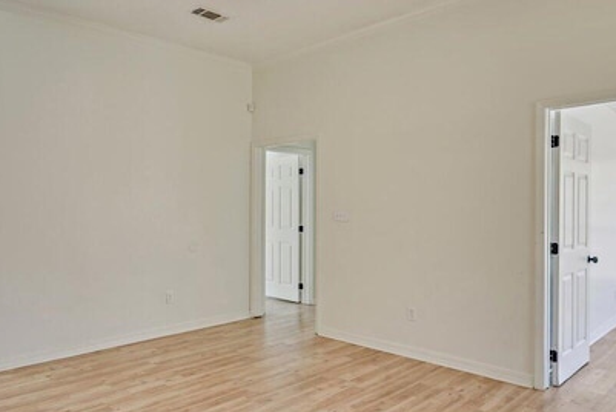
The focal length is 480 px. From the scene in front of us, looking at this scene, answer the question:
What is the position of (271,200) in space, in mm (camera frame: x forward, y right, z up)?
(7595, -614, 78)

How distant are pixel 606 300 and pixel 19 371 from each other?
20.5 feet

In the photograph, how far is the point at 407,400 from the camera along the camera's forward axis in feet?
11.9

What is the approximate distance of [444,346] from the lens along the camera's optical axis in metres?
4.44

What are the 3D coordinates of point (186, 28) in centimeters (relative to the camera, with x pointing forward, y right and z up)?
(480, -124, 179)

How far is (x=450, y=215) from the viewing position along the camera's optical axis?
445 centimetres

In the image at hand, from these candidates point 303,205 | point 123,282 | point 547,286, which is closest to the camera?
point 547,286

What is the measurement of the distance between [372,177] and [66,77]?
3.14m

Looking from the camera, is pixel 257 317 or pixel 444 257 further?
pixel 257 317

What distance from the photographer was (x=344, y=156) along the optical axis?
5.18 m

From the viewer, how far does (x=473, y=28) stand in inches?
171

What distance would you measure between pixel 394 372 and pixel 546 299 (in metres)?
1.32

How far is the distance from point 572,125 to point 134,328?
447 cm

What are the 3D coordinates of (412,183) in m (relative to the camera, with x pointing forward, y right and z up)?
(4.69, 0.95, 0.20)

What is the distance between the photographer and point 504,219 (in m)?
4.17

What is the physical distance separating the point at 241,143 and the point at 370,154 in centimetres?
183

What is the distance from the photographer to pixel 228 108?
5.89 metres

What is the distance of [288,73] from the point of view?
5770 mm

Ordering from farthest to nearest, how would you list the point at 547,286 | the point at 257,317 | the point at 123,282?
1. the point at 257,317
2. the point at 123,282
3. the point at 547,286

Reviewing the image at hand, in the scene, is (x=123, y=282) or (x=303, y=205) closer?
(x=123, y=282)

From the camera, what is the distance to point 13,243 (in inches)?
154

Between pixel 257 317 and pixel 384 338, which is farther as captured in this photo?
pixel 257 317

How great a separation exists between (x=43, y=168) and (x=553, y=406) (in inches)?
180
